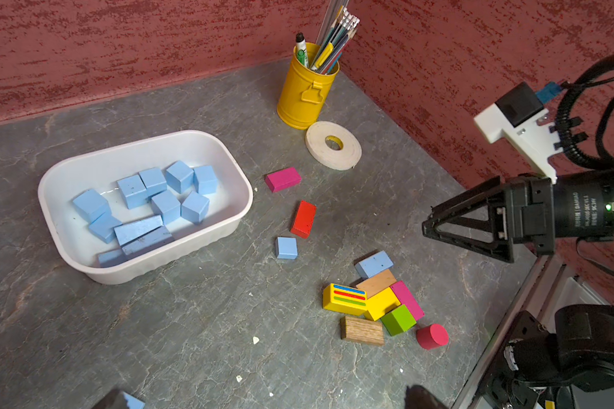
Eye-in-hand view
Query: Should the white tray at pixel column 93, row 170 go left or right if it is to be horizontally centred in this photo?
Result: right
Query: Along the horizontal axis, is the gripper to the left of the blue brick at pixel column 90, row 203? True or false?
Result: false
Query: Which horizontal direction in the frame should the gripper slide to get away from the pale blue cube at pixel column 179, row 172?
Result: right
